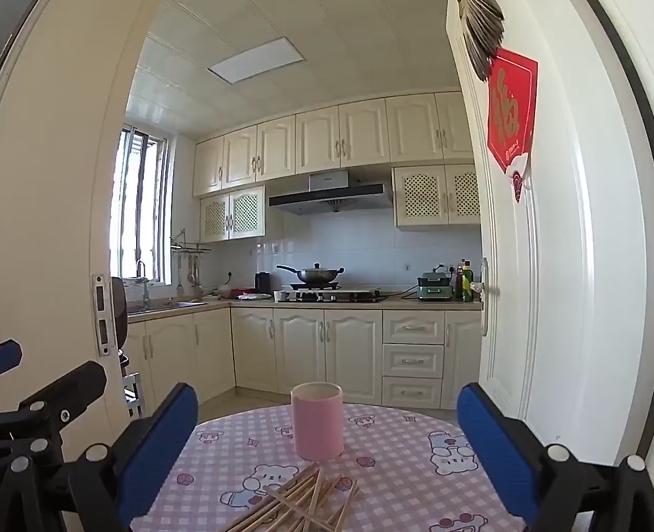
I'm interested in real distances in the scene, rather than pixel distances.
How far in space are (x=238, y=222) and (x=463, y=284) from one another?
1915mm

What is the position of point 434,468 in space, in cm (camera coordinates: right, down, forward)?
(15.8, 29.2, 38.4)

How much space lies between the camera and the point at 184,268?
8.959 feet

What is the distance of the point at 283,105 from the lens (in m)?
2.367

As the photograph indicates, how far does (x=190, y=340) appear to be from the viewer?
2005 mm

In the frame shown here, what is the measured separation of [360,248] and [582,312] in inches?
89.67

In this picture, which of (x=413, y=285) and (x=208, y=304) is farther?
(x=413, y=285)

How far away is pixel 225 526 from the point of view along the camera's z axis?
0.878ft

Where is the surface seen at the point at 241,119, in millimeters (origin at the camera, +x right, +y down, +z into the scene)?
(-739, -1288, 2540)

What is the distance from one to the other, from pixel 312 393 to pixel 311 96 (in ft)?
7.535

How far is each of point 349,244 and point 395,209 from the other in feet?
1.823

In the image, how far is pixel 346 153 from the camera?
7.497 feet

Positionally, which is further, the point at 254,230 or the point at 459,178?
the point at 254,230

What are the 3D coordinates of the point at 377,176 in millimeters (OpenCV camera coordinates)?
(394, -701, 2438)

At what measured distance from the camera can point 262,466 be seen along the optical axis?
413 millimetres

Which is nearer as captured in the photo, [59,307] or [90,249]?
[59,307]

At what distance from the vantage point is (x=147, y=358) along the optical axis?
1.640 m

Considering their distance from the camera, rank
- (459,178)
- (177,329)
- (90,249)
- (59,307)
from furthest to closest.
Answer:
(459,178), (177,329), (90,249), (59,307)

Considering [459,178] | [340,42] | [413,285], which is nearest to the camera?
[340,42]

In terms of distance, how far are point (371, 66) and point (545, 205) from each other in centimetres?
178.6

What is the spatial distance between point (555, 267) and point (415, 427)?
390 millimetres

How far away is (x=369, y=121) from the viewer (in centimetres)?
221.7

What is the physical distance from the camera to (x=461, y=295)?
6.843 feet
